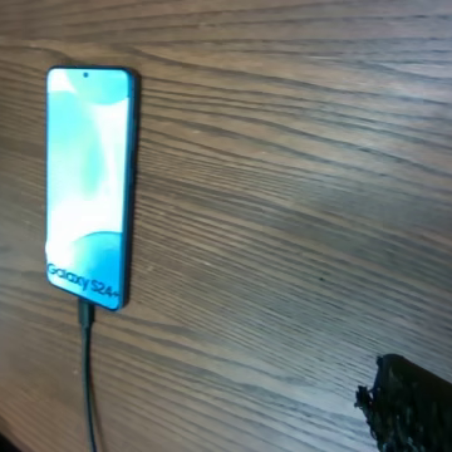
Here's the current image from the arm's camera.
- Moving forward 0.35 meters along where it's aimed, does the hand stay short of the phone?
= no
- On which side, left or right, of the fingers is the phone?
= left
